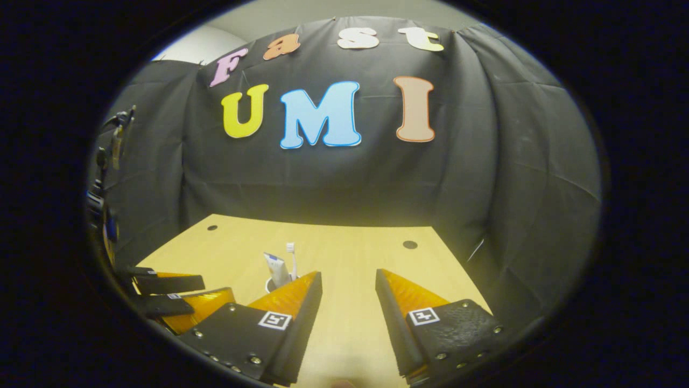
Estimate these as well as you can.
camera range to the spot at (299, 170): 68 cm
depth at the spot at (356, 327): 23 cm
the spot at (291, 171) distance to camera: 69 cm
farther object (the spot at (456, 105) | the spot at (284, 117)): the spot at (284, 117)
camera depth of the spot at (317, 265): 42 cm
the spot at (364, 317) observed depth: 25 cm
